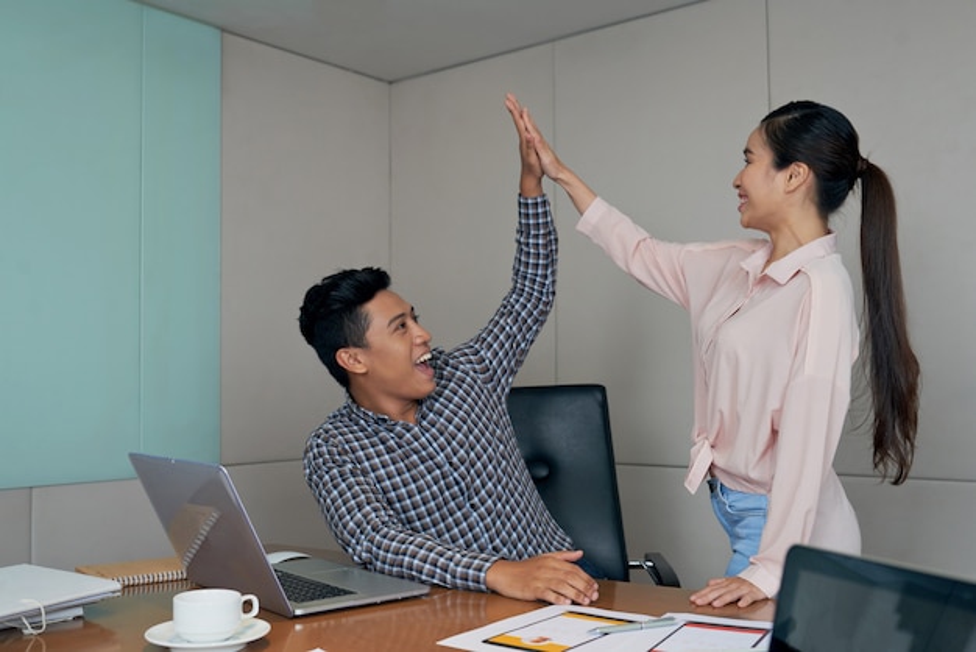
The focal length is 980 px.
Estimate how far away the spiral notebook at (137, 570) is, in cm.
212.3
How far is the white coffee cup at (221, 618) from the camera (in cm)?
149.8
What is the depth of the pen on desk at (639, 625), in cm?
160.1
